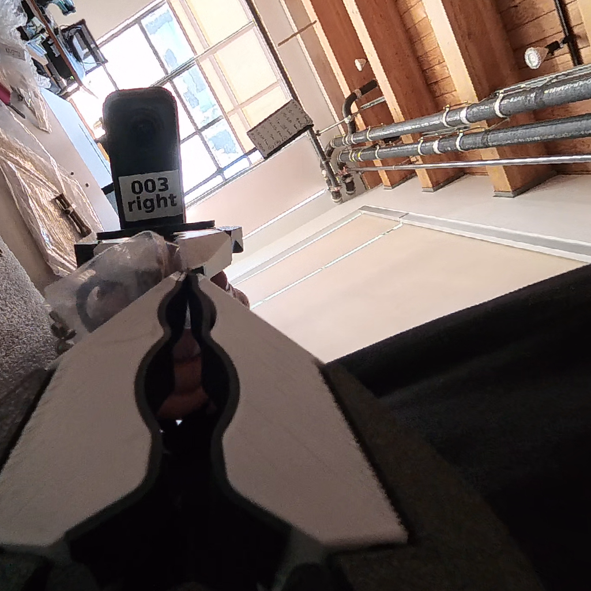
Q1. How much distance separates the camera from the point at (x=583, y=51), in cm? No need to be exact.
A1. Around 321 centimeters

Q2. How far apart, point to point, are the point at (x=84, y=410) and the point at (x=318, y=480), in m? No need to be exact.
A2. Around 0.04 meters

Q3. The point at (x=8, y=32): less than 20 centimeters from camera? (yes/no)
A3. No

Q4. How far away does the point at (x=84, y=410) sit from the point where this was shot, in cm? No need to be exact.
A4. Around 8 centimeters

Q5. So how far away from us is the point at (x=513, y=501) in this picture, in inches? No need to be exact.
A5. Around 7 inches

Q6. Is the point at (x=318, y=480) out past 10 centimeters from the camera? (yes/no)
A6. No

